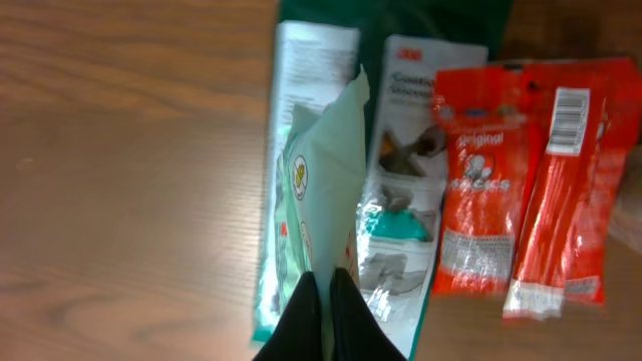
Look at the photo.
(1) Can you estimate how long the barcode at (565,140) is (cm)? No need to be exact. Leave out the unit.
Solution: 3
